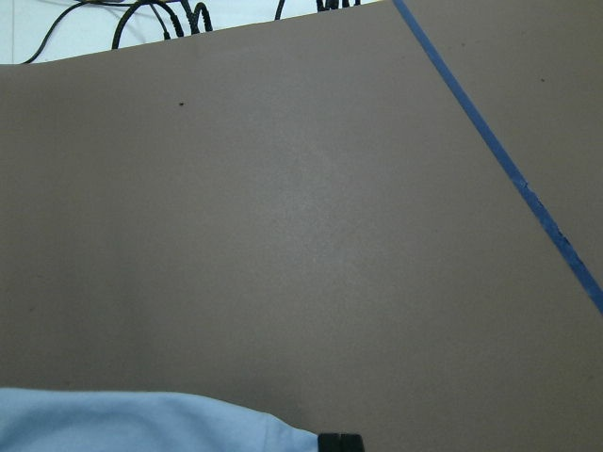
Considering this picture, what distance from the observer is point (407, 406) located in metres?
0.232

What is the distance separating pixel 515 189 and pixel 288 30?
0.233 meters

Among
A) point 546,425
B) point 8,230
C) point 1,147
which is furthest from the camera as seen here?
point 1,147

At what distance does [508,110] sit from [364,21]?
15.1 cm

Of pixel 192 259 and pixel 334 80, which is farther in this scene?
pixel 334 80

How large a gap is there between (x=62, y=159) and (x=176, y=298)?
0.139m

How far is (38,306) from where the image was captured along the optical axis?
0.831ft

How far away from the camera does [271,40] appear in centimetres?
37.7

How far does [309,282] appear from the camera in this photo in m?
0.266

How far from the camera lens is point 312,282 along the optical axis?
266 mm

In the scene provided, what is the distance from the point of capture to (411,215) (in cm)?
29.3

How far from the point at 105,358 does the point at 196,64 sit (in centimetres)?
23.9

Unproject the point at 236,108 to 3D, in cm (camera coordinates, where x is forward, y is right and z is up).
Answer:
(33.7, -5.1, 9.0)

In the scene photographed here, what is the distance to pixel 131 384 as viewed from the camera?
23.3cm

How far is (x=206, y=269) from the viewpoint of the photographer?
0.881 ft

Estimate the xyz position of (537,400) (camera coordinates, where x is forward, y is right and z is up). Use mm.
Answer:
(235, 127, -95)

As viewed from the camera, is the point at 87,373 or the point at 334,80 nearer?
the point at 87,373

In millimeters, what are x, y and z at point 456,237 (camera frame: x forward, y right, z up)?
(285, 100, -9)

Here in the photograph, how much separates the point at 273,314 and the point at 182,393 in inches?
2.53

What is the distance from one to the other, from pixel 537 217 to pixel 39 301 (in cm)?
32.0

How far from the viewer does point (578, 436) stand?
0.743 ft

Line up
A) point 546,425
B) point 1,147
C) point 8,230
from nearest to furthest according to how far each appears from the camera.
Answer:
point 546,425
point 8,230
point 1,147

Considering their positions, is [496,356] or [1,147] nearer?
[496,356]
